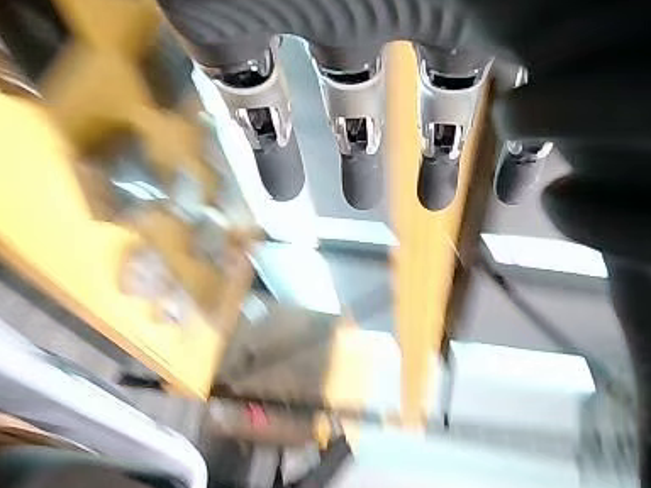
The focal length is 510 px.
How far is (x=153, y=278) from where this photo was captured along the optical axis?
2.942ft

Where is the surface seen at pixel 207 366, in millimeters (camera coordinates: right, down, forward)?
(-246, 269, 1147)

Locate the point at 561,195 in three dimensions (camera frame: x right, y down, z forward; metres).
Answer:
(0.033, -0.007, 0.067)

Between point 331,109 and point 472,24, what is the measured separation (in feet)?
0.260

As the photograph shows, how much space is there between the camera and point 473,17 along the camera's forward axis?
6.8cm

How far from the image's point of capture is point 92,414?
36.4cm

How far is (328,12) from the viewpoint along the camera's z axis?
8.4 centimetres

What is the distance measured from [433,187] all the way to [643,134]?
0.382ft

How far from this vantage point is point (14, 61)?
603 millimetres

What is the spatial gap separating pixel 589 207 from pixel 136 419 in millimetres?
418

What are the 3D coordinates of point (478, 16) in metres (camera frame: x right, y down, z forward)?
(0.020, -0.030, 0.067)

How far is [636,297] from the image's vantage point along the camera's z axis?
6.0 centimetres

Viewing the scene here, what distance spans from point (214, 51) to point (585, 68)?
0.073 m

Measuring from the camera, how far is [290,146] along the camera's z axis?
0.157 m

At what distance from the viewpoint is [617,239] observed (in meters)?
0.059

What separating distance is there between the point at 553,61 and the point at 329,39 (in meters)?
0.043

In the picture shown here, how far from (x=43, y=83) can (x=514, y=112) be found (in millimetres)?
702

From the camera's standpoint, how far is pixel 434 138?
15.0 cm
